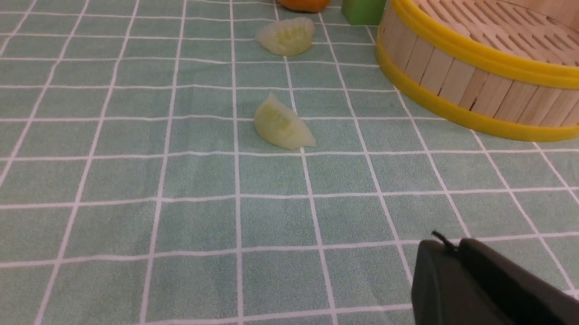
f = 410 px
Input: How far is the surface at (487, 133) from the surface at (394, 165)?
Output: ~3.7 inches
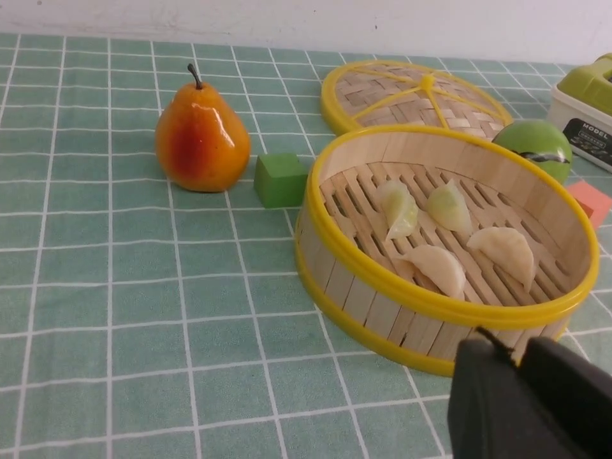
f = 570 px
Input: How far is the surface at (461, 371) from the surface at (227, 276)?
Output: ~12.9 inches
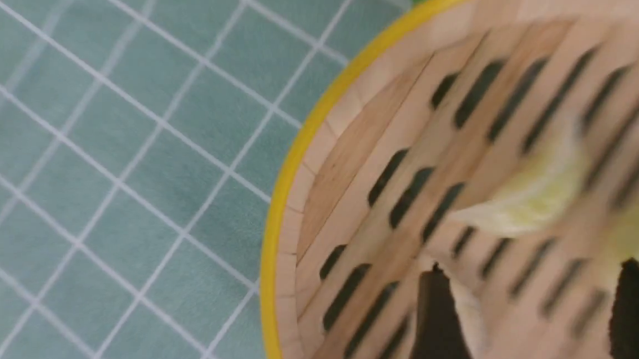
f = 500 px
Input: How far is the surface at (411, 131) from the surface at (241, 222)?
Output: ~4.2 inches
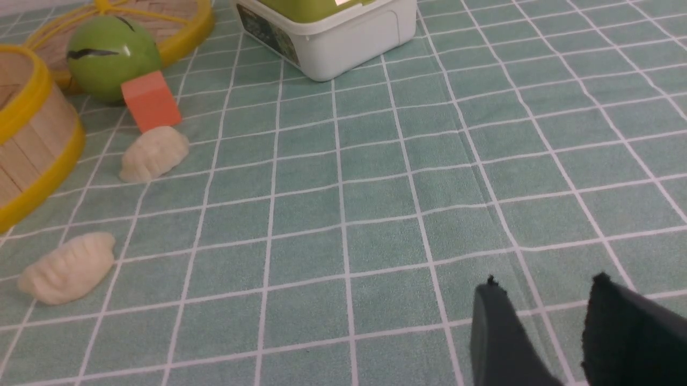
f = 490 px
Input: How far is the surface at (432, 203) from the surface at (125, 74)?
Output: ~12.1 inches
